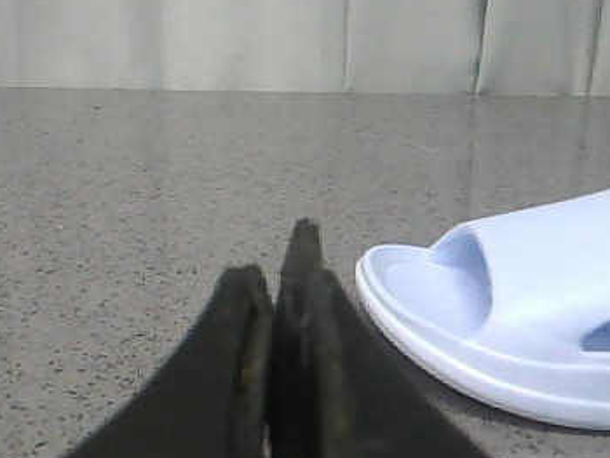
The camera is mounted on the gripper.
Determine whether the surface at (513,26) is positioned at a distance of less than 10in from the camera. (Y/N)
N
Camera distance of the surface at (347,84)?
29.4in
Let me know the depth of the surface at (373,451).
3.0in
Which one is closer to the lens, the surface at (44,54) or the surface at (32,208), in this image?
The surface at (32,208)
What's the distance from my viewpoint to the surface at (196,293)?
15.1in
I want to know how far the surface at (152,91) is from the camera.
29.2in
